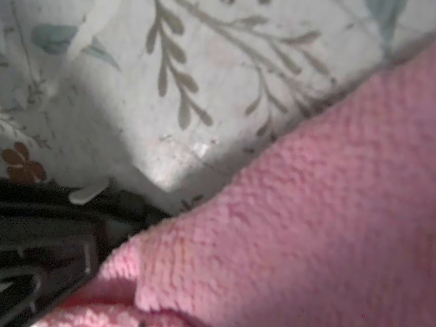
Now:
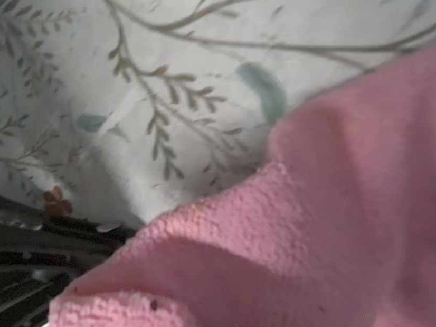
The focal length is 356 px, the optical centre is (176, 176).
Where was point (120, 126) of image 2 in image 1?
[100, 41]
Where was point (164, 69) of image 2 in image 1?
out of view
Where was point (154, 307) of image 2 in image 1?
moved
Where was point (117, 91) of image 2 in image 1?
out of view
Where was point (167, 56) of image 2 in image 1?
out of view
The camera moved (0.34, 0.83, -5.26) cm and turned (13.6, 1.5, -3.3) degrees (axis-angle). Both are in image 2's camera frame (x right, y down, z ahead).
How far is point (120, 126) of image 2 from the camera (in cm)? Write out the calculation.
Match in image 1: (100, 41)
Lens distortion: small, but non-square pixels can throw off triangulation
Estimated depth ≈ 14.0 cm
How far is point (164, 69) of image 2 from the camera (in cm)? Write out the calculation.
Match in image 1: out of view, so can't triangulate
Estimated depth ≈ 13.2 cm
